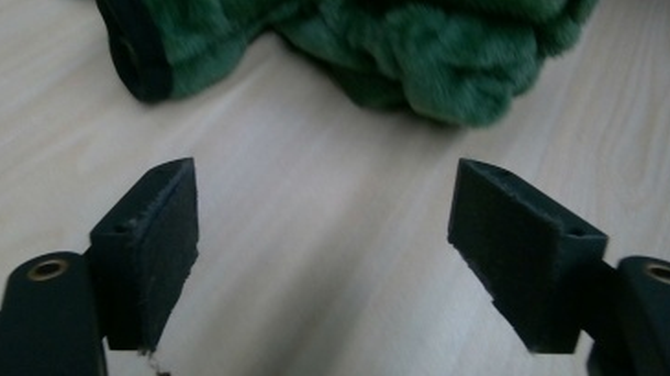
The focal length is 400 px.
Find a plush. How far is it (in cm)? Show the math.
Position in the image: (413, 41)
Endpoints: (109, 33), (579, 33)
Span in the image = 579 - 109 = 470 px
True span ≈ 16.6 cm
Depth = focal length · true span / span in the image = 400 · 16.6 / 470 = 14.1 cm
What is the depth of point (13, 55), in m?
0.17
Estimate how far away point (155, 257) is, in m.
0.07
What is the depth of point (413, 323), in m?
0.13
